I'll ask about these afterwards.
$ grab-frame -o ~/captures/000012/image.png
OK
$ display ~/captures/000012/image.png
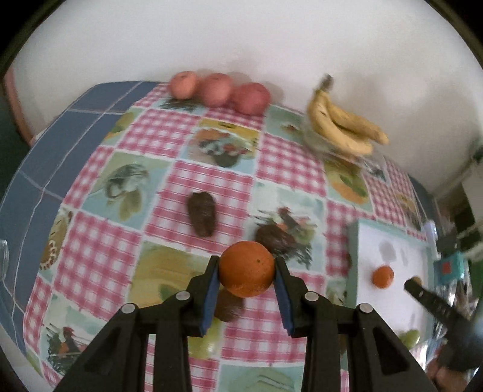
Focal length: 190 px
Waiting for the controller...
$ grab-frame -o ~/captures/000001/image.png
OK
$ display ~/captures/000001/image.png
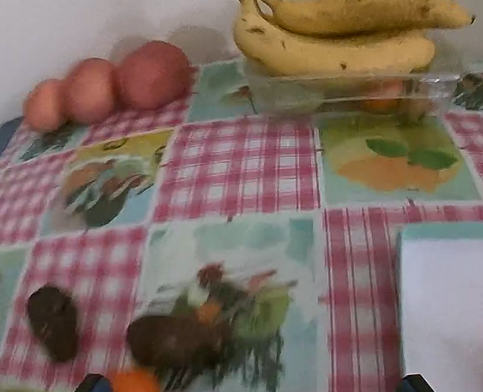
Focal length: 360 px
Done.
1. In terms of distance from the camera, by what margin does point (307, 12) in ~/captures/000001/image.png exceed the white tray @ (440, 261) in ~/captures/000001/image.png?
Approx. 3.3 in.
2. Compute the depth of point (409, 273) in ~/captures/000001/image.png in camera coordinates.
Approx. 7.3 in.
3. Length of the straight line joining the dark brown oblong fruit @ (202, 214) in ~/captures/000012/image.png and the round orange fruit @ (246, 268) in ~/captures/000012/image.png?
Approx. 4.8 in.
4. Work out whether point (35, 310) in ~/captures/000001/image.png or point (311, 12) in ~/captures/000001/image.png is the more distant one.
Point (311, 12) in ~/captures/000001/image.png.
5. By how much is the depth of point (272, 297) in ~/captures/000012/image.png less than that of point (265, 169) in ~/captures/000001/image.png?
2.5 in.
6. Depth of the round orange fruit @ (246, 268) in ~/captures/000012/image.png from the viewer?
Approx. 3.8 in.
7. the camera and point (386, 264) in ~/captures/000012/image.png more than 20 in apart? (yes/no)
No.
